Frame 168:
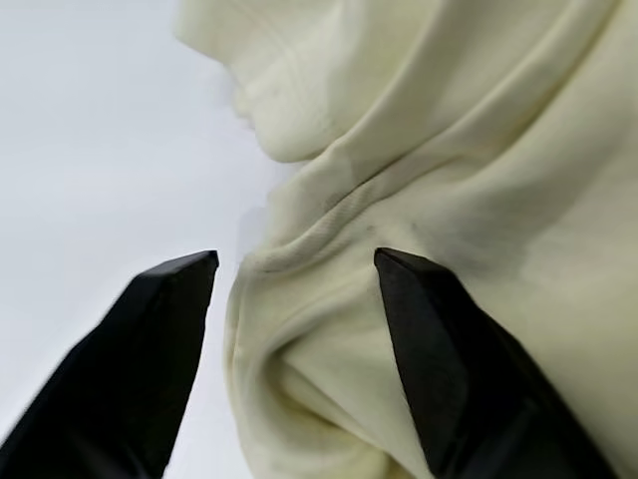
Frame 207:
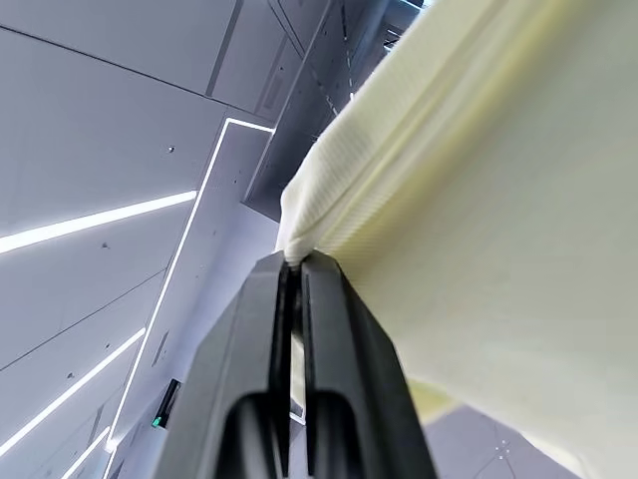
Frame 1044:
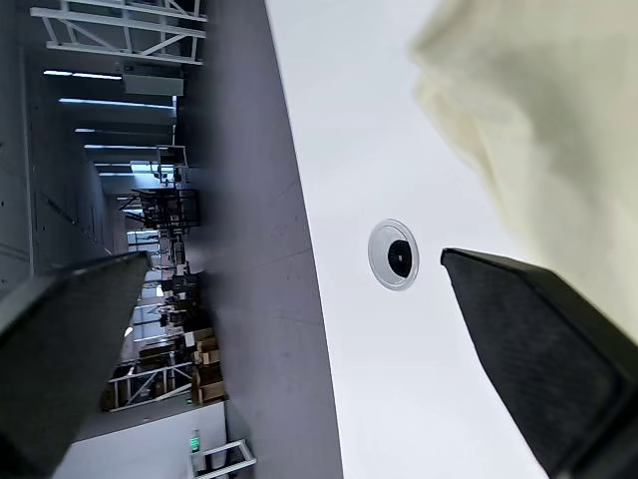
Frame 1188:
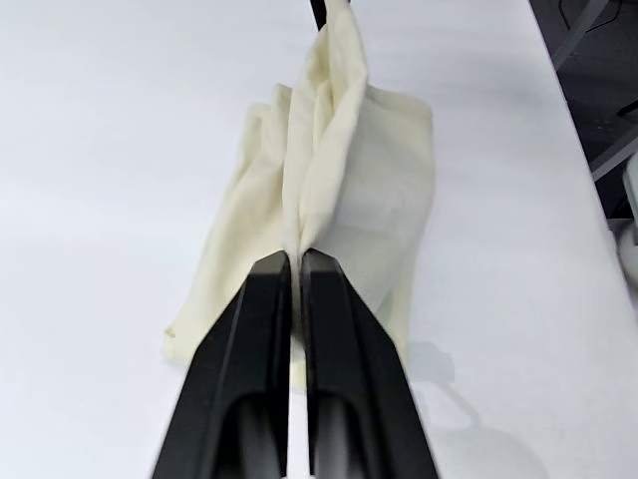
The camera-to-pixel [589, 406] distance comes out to eighteen centimetres.
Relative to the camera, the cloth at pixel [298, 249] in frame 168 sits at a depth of ten centimetres.
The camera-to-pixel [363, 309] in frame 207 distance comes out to seven centimetres.
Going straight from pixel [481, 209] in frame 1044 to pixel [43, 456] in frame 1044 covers twenty-one centimetres.
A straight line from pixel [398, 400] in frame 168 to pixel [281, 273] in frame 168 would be five centimetres long.
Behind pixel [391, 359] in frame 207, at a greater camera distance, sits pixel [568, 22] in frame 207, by five centimetres.
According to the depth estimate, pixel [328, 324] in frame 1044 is forty-one centimetres from the camera.
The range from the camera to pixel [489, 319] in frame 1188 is twenty centimetres.
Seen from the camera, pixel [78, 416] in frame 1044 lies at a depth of six centimetres.
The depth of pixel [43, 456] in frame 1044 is five centimetres.
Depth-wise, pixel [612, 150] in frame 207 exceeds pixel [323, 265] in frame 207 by five centimetres.
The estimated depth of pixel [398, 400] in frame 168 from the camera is eight centimetres.
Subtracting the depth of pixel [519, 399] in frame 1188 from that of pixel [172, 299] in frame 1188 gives three centimetres.
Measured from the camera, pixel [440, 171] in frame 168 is eight centimetres away.
